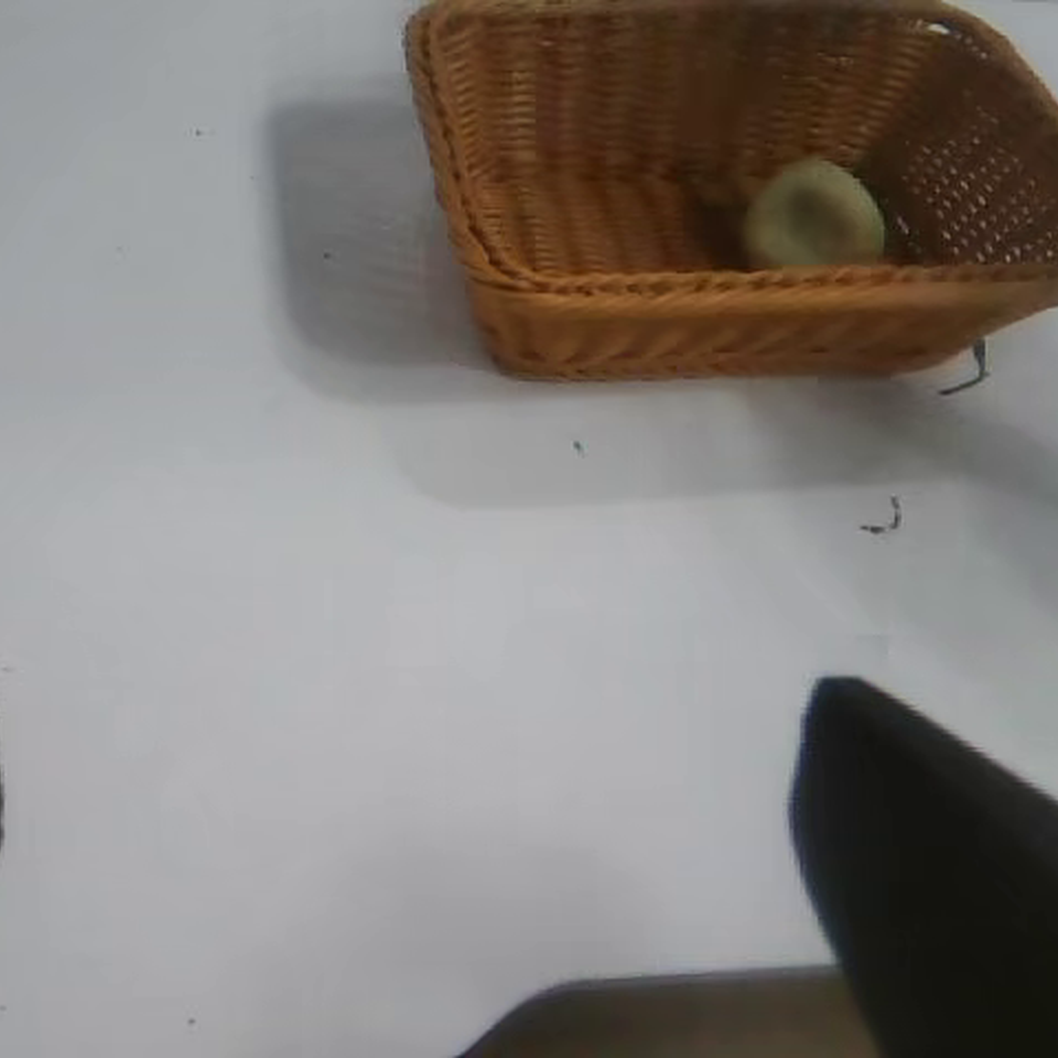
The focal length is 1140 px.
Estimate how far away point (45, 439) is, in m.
0.401
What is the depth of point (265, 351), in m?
0.439
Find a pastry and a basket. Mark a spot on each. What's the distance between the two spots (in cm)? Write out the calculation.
Pastry: at (814, 214), depth: about 46.6 cm
Basket: at (660, 289), depth: about 37.6 cm
Offset across the image: about 9.5 cm
Depth offset = 46.6 - 37.6 = 9.0 cm
Total distance = sqrt(offset across the image^2 + depth offset^2) = sqrt(9.5^2 + 9.0^2) = 13.1 cm
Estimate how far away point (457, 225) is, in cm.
38.4
